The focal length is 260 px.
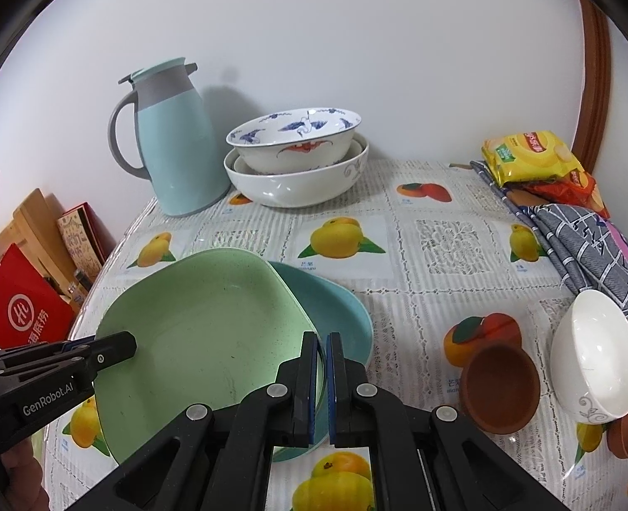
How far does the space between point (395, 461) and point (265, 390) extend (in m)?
0.05

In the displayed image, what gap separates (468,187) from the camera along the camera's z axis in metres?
0.35

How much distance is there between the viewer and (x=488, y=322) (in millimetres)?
184

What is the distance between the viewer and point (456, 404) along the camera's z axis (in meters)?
0.14

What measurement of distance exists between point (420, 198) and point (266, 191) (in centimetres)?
20.8

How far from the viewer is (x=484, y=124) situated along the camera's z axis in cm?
37.3

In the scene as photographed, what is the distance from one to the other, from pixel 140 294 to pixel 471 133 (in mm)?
559

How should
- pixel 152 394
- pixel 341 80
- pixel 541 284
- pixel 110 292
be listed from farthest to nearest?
pixel 341 80, pixel 110 292, pixel 541 284, pixel 152 394

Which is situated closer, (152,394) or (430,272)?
(152,394)

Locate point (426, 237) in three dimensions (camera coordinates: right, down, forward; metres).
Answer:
(0.126, -0.021, 0.270)

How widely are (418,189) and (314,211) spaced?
16.2 centimetres

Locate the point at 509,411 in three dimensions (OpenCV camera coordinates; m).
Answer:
(0.140, 0.108, 0.117)

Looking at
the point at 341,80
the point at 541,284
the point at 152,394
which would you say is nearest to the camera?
the point at 152,394

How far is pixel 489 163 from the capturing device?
1.163 ft

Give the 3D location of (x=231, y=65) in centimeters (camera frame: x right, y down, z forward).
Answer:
(-14.0, -32.3, 33.0)

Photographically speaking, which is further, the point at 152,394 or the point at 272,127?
the point at 272,127

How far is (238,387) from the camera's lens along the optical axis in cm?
13.7

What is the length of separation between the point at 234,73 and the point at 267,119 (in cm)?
11.1

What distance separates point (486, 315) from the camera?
7.55 inches

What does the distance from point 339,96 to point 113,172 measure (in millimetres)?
516

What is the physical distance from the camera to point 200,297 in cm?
17.5

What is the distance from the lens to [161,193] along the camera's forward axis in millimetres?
341

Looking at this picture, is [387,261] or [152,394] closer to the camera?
[152,394]
